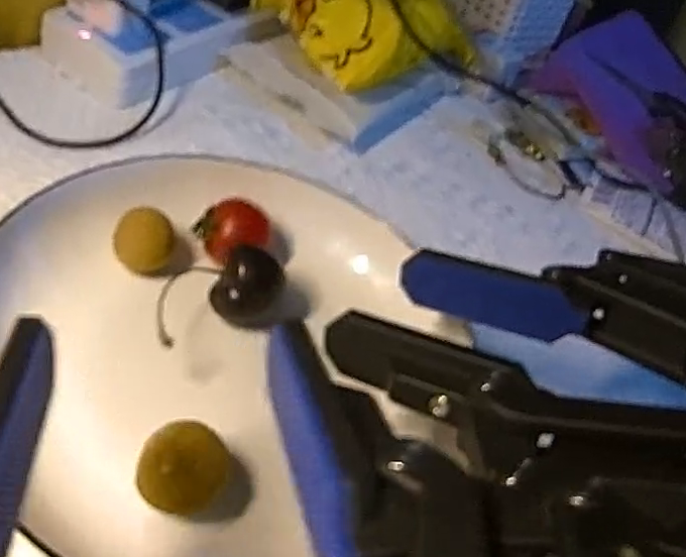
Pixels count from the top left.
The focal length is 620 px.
- Depth-wise, the point at (31, 153) or the point at (538, 493): which comes first?
(A) the point at (538, 493)
(B) the point at (31, 153)
- A
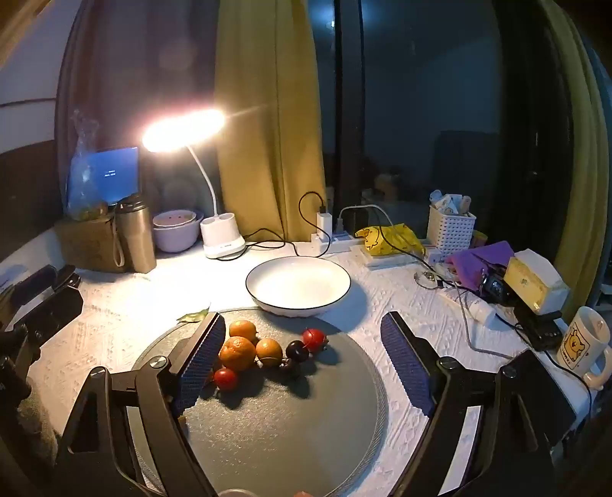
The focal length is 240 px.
- Depth-wise, the point at (110, 237) or the point at (148, 371): which comes first?
(A) the point at (110, 237)
(B) the point at (148, 371)
- B
